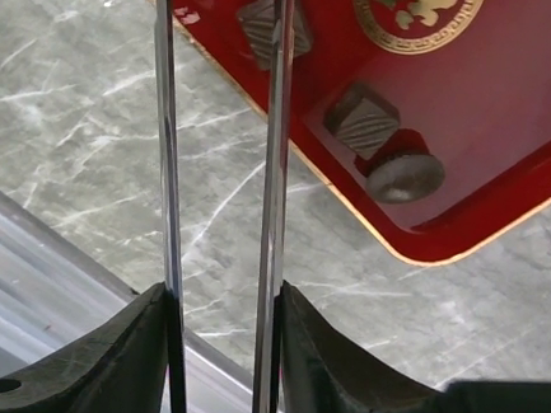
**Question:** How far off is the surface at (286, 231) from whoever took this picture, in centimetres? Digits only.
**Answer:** 27.8

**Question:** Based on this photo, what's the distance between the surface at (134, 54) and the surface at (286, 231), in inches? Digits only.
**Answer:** 4.7

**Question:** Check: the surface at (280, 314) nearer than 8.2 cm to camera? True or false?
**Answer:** False.

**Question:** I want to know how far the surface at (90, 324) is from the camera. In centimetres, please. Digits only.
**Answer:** 30.4

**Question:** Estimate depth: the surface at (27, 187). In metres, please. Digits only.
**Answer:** 0.255

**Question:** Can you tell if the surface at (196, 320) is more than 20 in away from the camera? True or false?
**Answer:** False.

